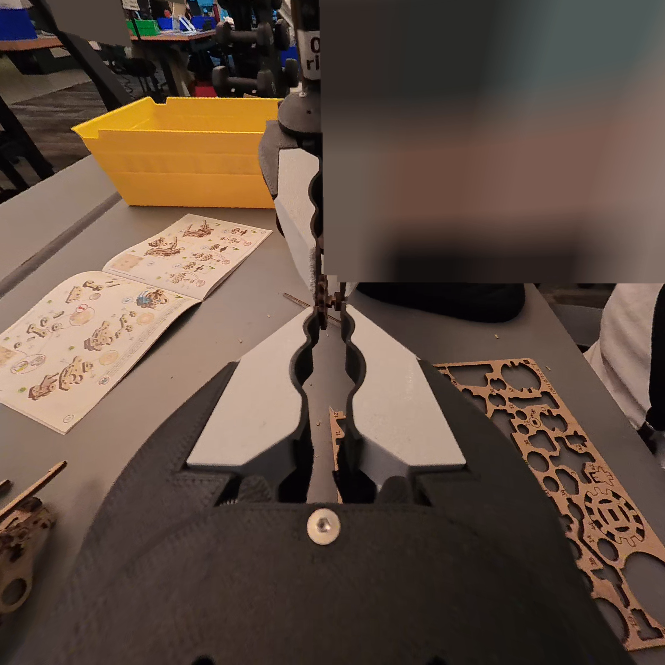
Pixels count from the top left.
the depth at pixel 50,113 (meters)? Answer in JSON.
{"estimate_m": 3.602}
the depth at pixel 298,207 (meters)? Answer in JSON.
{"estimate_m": 0.156}
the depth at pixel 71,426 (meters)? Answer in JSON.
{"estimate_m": 0.203}
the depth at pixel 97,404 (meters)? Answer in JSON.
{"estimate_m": 0.216}
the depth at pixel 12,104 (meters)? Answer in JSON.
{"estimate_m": 3.873}
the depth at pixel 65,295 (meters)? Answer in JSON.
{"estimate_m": 0.282}
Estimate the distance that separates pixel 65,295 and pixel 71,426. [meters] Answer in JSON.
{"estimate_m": 0.154}
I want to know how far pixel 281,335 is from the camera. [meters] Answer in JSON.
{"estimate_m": 0.109}
